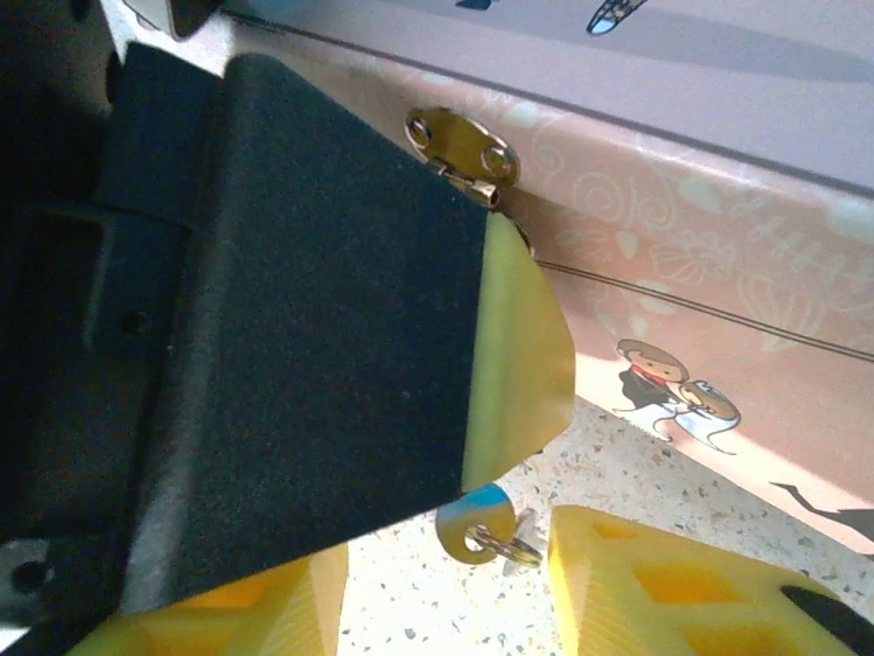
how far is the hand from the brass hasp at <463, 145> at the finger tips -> 65 millimetres
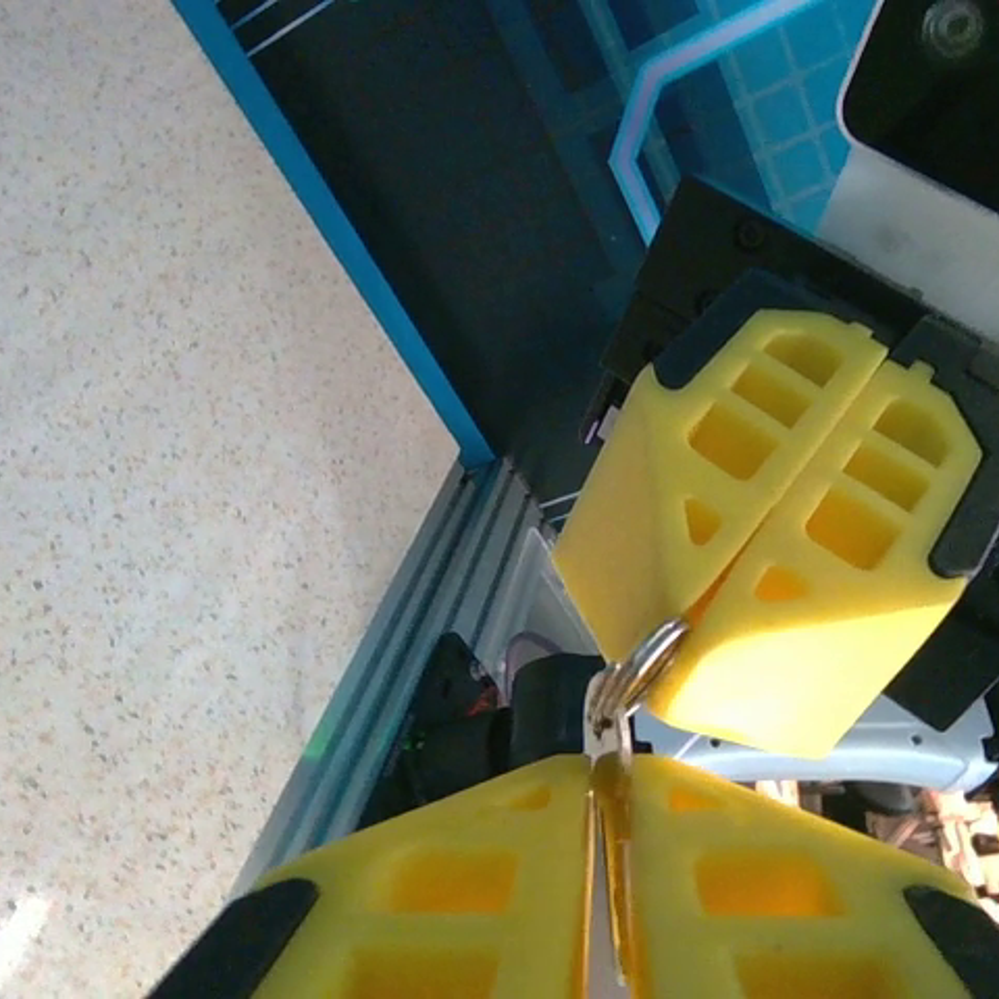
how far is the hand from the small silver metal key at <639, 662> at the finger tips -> 17 millimetres
